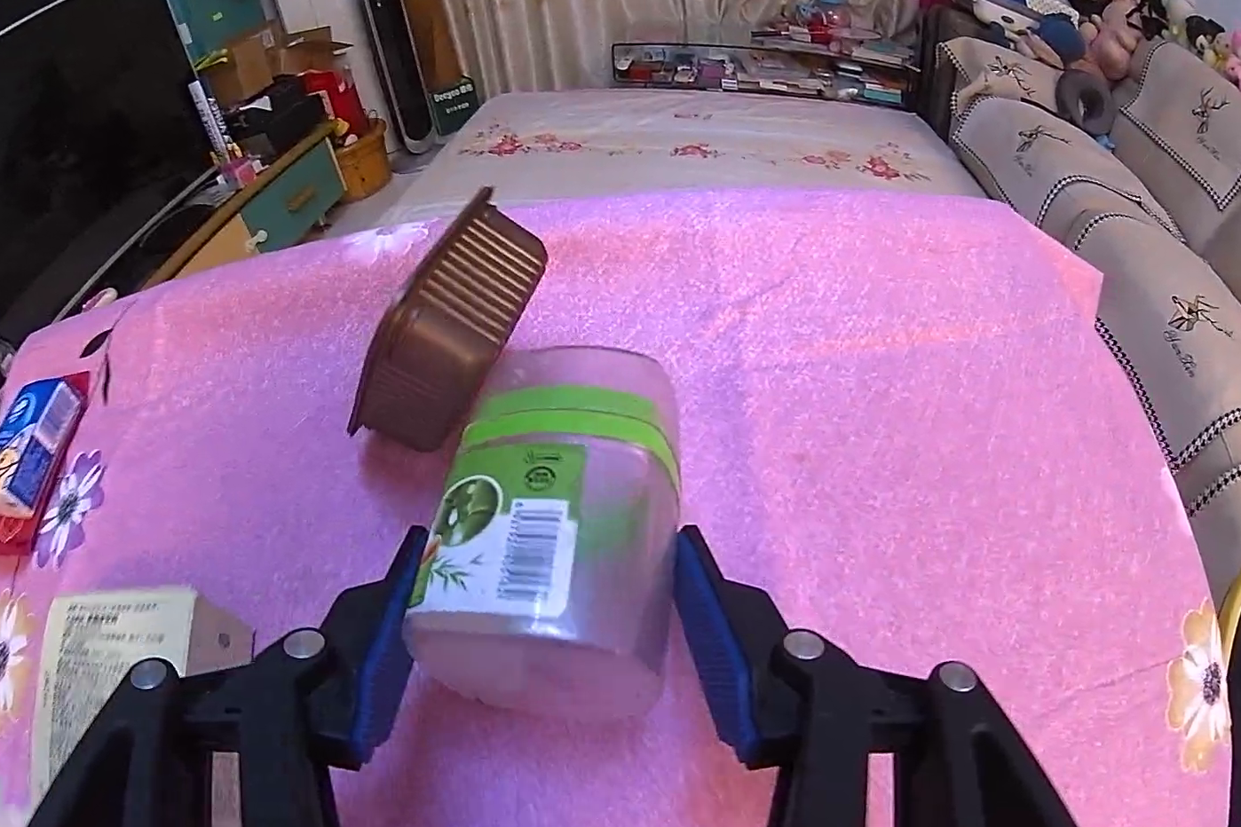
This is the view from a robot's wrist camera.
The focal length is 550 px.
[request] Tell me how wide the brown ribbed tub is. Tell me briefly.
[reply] I'd estimate 2.9cm.
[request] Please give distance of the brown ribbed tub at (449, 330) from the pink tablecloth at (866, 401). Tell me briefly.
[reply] About 13.2cm apart.
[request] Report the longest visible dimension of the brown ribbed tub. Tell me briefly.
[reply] Probably 7.4cm.
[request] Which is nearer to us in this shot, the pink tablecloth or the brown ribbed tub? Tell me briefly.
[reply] The brown ribbed tub is the nearer one.
